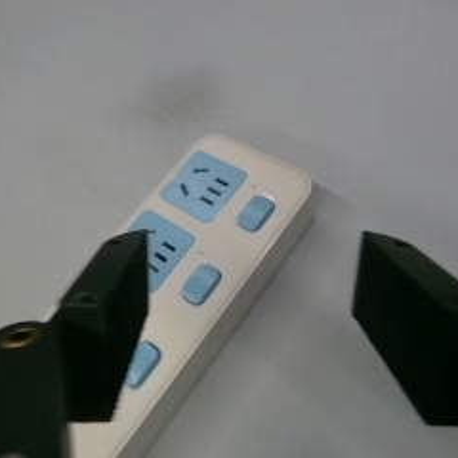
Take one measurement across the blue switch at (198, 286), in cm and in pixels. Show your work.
Physical span ≈ 1.9 cm
Opposite edges: (188, 301), (213, 267)
Span in the image = √((213 - 188)² + (301 - 267)²) = 42 px
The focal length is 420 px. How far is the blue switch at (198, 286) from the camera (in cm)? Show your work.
Distance from the camera = focal length · physical span / span in the image = 420 · 1.9 / 42 = 19.0 cm
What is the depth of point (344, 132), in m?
0.239
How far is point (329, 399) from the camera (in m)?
0.175
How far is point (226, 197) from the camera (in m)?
0.202
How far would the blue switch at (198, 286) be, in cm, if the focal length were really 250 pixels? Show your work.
Distance from the camera = focal length · physical span / span in the image = 250 · 1.9 / 42 = 11.3 cm
